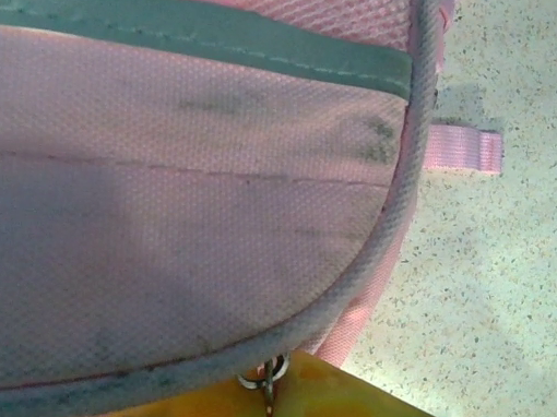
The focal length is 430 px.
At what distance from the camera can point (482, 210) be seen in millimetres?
277

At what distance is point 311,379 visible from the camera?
0.248 ft

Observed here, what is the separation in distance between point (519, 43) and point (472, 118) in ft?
0.22

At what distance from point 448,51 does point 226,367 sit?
0.26 meters

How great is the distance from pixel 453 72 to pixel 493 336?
0.569ft

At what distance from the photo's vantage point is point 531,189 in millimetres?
294

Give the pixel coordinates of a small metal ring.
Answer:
(270, 377)

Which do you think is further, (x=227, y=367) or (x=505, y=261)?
(x=505, y=261)

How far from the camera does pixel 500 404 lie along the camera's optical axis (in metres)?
0.29

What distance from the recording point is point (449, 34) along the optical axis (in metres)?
0.26

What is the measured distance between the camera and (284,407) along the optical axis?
0.218ft

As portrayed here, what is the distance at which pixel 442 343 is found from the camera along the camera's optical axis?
0.27m

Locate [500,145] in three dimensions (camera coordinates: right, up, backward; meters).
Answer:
(0.145, 0.041, -0.282)

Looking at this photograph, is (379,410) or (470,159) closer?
(379,410)

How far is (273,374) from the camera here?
7.5 centimetres

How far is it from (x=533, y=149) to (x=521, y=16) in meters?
0.09

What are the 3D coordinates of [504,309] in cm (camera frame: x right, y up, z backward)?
(15.1, -6.8, -28.7)

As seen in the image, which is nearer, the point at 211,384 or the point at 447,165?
the point at 211,384
